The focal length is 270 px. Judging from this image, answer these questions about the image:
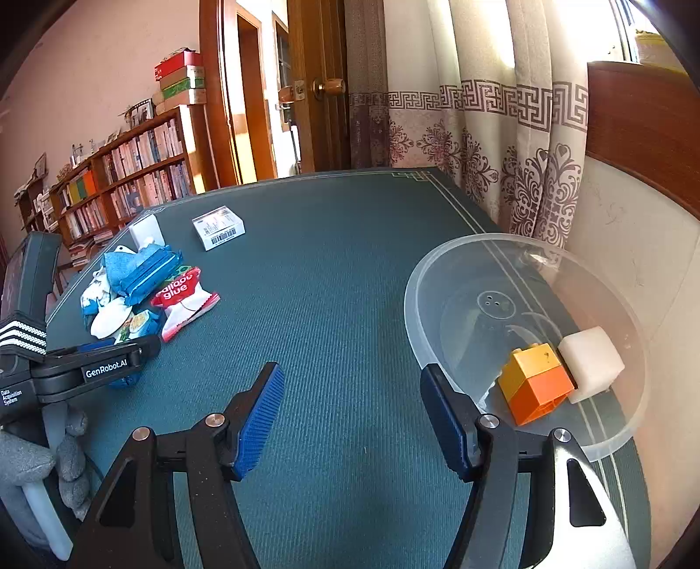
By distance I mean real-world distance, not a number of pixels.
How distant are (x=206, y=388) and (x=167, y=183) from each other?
60.42 inches

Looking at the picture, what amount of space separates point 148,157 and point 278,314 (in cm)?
158.1

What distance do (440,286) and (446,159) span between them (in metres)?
0.389

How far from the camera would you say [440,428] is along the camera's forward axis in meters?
0.086

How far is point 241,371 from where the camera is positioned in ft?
0.605

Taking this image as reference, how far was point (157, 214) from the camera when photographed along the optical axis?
506 mm

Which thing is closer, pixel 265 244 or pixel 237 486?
pixel 237 486

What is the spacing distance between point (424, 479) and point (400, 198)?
0.390 metres

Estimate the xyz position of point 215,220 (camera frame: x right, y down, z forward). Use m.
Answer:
(-0.204, -0.115, 0.358)

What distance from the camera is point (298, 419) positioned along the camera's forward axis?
0.506ft

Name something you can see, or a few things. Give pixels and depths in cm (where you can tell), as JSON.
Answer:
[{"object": "orange-and-yellow block", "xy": [536, 381], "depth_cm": 12.2}, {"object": "clear plastic bowl", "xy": [420, 280]}, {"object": "white cube", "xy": [591, 363]}]

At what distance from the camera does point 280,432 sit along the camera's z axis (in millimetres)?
148

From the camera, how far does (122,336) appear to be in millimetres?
187

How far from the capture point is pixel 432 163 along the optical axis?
62.2 cm

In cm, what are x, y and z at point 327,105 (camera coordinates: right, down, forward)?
(-6.6, -55.9, 64.2)

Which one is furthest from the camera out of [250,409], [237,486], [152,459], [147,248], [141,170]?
[141,170]

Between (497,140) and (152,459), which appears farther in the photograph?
(497,140)

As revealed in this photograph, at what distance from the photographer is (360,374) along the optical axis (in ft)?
0.586
